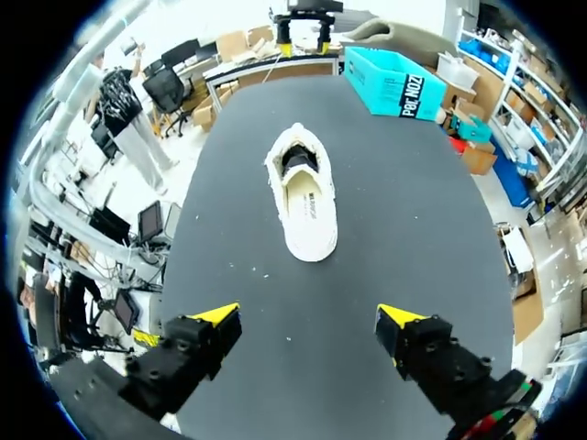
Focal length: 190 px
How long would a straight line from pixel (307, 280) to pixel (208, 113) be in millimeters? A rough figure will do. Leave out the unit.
1984
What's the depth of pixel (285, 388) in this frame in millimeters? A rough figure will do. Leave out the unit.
206
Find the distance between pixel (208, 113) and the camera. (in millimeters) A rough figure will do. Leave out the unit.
1453
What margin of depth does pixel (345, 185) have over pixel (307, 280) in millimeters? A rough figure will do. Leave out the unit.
65
